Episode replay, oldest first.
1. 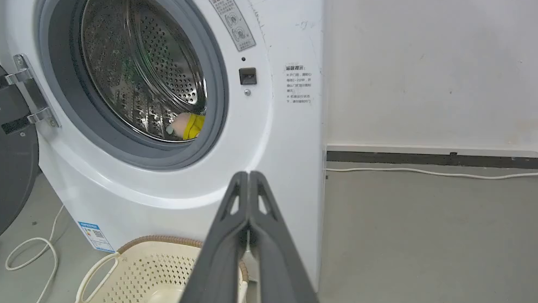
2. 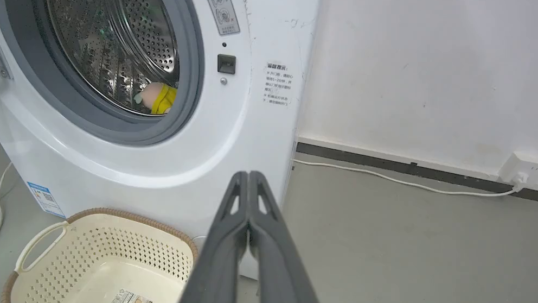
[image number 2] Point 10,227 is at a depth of 61.6 cm.
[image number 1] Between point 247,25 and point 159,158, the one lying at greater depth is point 159,158.
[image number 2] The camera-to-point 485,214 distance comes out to 84.9 cm.
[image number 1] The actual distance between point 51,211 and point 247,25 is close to 104.5 cm.
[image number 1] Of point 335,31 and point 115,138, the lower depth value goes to point 115,138.
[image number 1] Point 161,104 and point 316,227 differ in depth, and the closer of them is point 316,227.
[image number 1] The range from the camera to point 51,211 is 89.4 cm.
